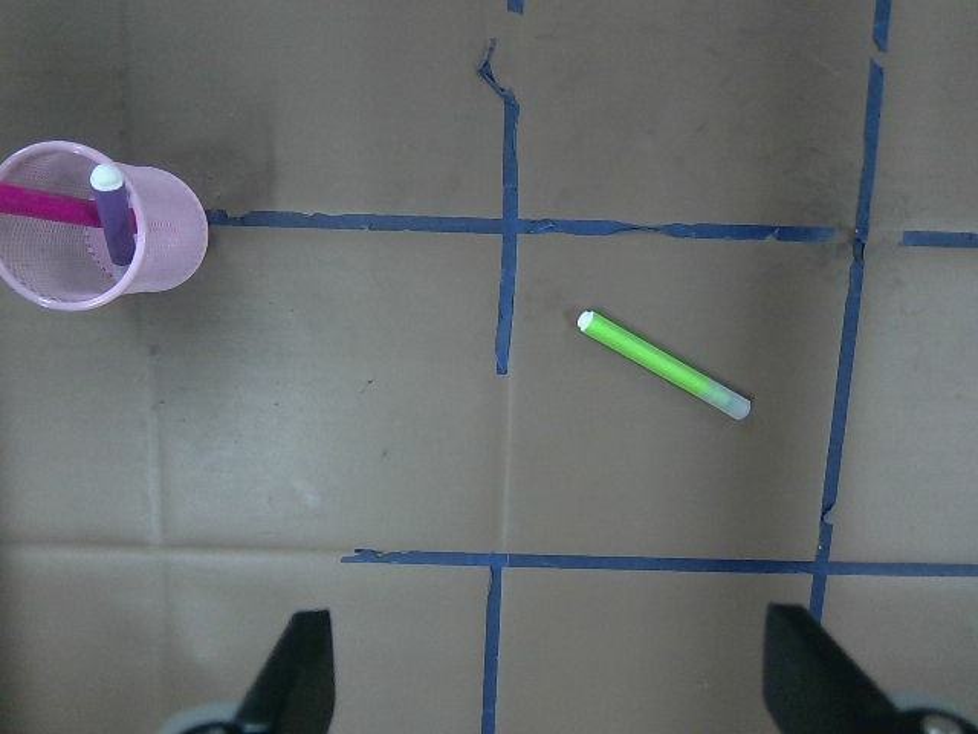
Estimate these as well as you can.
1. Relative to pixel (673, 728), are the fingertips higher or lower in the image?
higher
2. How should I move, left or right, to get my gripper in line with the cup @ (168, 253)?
left
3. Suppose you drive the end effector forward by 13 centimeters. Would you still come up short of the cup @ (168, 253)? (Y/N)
Y
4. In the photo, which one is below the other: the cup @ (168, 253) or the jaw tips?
the jaw tips
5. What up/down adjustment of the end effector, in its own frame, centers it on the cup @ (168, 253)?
up: 10.1 centimeters
